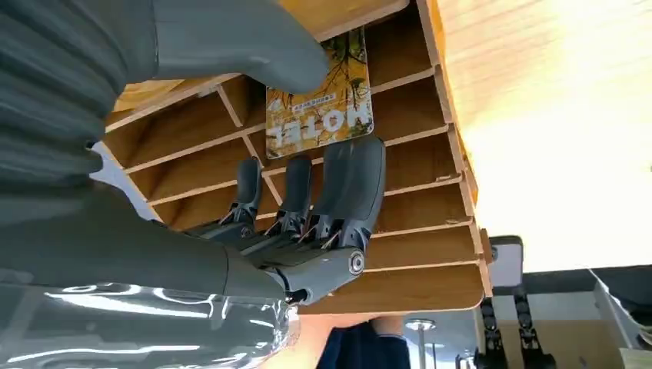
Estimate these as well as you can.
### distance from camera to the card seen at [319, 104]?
Somewhere near 15.1 cm.

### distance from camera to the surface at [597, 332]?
Somewhere near 253.9 cm.

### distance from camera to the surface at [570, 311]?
Somewhere near 266.6 cm.

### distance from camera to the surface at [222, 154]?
Somewhere near 21.7 cm.

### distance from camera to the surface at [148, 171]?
Somewhere near 22.6 cm.

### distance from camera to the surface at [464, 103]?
Somewhere near 24.0 cm.

